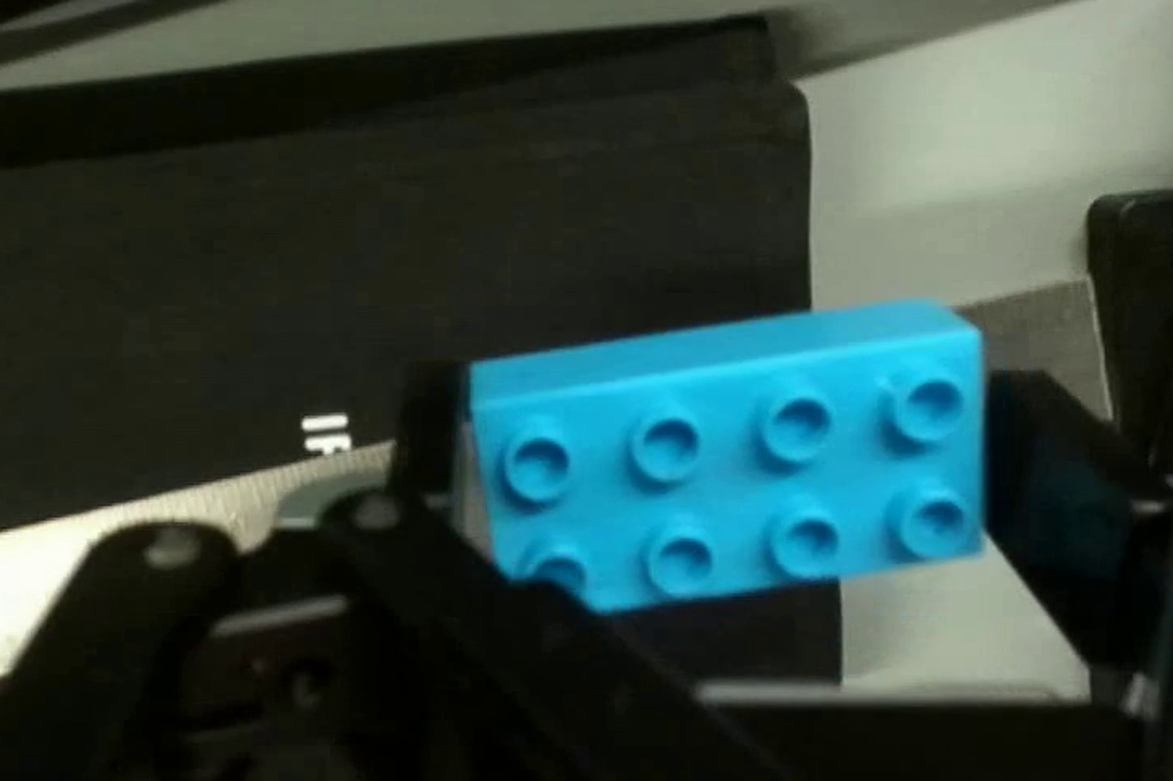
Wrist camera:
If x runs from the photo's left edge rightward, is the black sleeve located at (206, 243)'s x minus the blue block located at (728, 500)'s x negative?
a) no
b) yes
b) yes
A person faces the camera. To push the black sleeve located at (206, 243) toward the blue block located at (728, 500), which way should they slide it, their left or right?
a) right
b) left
b) left
